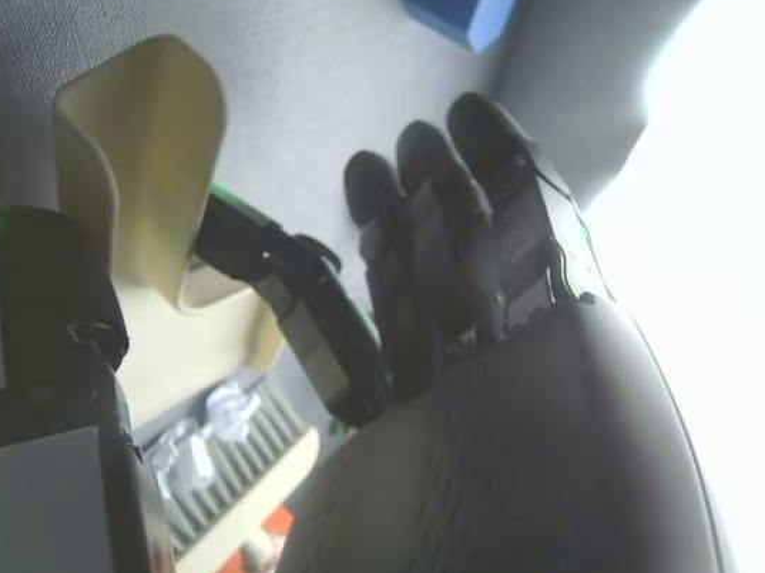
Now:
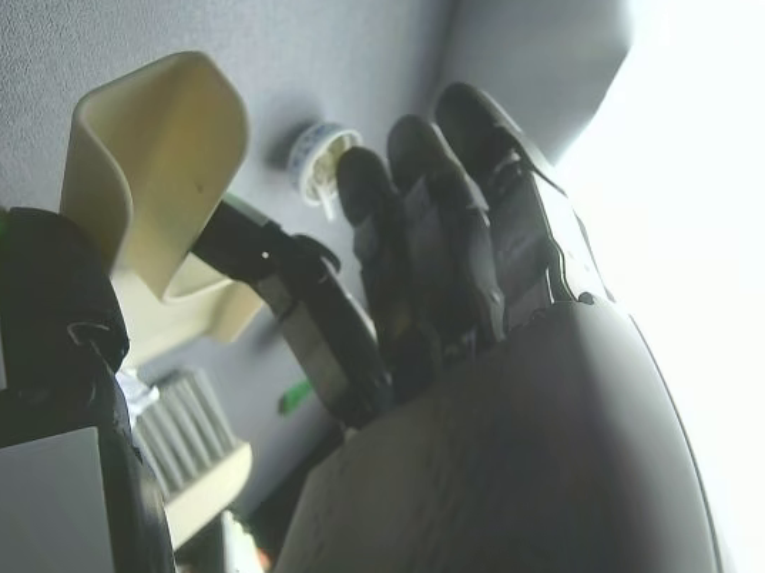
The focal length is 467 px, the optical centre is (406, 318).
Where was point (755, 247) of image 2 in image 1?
[763, 280]
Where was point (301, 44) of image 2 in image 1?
[388, 133]
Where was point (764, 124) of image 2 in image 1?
[763, 178]
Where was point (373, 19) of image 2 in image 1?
[439, 107]
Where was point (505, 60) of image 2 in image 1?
[540, 130]
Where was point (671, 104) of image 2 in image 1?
[683, 163]
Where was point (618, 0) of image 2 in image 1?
[636, 87]
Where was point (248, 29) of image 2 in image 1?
[357, 128]
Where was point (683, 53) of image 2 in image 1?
[691, 123]
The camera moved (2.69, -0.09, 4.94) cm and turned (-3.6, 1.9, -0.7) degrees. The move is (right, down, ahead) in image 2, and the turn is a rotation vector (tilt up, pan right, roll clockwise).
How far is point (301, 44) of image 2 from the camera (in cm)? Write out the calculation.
Same point in image 1: (388, 133)
Lens distortion: small
With the camera's turn undone = (388, 133) rotated by (3.6, -1.9, 0.7) degrees = (374, 97)
Parallax in x = 374 - 301 = 73 px
Pixels from centre = 374 - 406 = -32 px
Depth = (focal length * move right - pixels from centre * move ahead) / parallax = (467 * 2.69 - (-32) * 4.94) / 73 = (1256.23 - (-158.08)) / 73 = 1414.31 / 73 = 19.4 cm
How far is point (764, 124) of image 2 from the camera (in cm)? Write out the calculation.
Same point in image 1: (763, 178)
Lens distortion: small
With the camera's turn undone = (763, 178) rotated by (3.6, -1.9, 0.7) degrees = (748, 154)
Parallax in y = 154 - 124 = 30 px
Pixels from centre = 154 - 318 = -164 px
Depth = (focal length * move down - pixels from centre * move ahead) / parallax = (467 * (-0.09) - (-164) * 4.94) / 30 = (-42.03 - (-810.16)) / 30 = 768.13 / 30 = 25.6 cm
